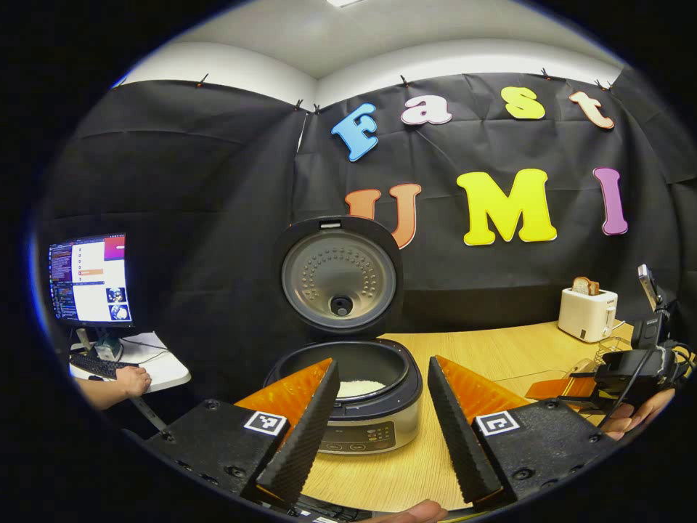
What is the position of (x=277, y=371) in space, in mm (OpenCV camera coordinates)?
(-108, 174, 283)

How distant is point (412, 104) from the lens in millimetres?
731

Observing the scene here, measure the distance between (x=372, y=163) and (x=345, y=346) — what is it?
77.9 cm

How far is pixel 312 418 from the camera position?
0.079 m

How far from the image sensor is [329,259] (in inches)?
14.51

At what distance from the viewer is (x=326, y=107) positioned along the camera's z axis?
984 millimetres

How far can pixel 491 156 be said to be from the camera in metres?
0.583

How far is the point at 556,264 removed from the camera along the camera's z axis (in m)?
0.492

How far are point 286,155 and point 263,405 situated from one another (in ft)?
3.848

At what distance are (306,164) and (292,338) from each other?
93.4 centimetres

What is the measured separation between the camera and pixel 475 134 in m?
0.605

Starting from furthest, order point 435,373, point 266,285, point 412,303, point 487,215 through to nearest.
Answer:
point 266,285 > point 412,303 > point 487,215 > point 435,373

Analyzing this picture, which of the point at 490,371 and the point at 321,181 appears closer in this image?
the point at 490,371

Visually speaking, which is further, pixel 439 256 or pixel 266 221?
pixel 266 221

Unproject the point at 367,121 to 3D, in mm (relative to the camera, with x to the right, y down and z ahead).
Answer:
(51, -709, 855)

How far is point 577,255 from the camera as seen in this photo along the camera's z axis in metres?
0.443

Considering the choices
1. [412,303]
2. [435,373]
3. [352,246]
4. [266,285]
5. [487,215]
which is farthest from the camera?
[266,285]

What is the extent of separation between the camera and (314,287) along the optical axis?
39.5 centimetres

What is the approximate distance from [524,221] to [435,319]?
47.9 cm

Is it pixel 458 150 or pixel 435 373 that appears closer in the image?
pixel 435 373

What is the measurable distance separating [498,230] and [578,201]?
0.316 metres

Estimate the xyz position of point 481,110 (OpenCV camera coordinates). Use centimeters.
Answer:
(45.5, -65.1, 57.4)

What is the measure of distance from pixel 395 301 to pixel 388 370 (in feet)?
0.450
